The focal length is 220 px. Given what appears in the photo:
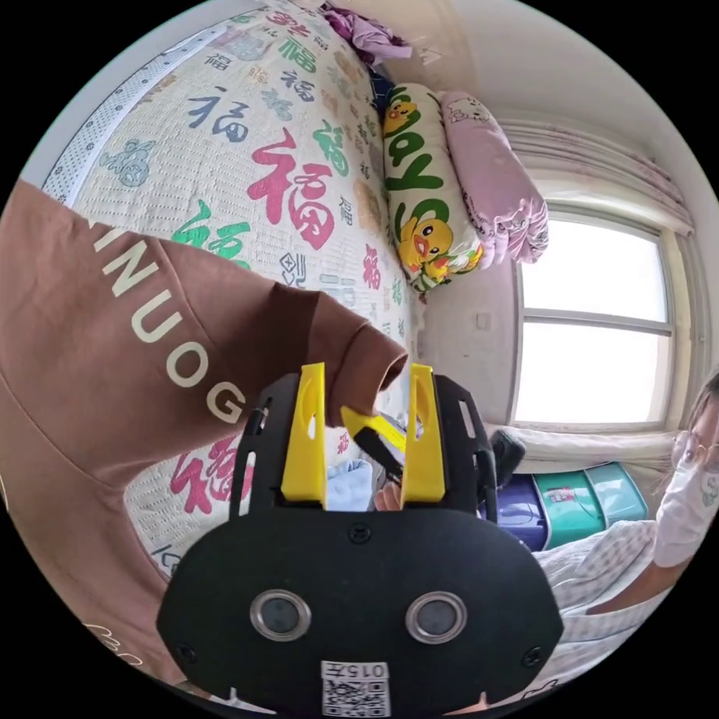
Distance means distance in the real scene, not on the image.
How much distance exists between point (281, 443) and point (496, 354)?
50.64 inches

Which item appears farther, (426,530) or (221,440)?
(221,440)

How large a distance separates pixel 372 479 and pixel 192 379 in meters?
0.385

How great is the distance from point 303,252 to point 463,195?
0.581 metres

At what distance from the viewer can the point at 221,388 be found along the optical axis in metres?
0.209

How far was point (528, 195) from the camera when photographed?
389mm

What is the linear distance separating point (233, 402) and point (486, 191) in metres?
0.790

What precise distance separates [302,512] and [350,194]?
0.600 meters

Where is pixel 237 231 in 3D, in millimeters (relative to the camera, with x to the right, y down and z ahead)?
(-152, -157, 220)

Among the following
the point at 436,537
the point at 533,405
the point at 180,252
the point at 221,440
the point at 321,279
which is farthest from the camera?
the point at 533,405

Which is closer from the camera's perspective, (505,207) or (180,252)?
(180,252)

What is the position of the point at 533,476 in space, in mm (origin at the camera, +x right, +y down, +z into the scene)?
(913, 617, 826)

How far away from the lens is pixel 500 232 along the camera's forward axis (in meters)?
0.567

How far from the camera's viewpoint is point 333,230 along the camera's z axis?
39.9 cm

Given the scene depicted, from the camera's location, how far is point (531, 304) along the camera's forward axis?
110.4 centimetres

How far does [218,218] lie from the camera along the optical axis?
0.194 meters

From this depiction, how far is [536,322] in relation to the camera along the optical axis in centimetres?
110.0

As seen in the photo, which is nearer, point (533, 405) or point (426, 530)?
point (426, 530)

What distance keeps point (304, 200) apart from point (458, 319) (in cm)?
104.9

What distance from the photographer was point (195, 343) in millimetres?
185

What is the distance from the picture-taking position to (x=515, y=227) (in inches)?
20.34

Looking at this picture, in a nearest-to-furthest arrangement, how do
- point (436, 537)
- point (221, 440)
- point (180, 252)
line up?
point (436, 537) < point (180, 252) < point (221, 440)

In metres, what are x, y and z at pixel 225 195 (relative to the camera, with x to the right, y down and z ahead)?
(-0.165, -0.200, 0.193)
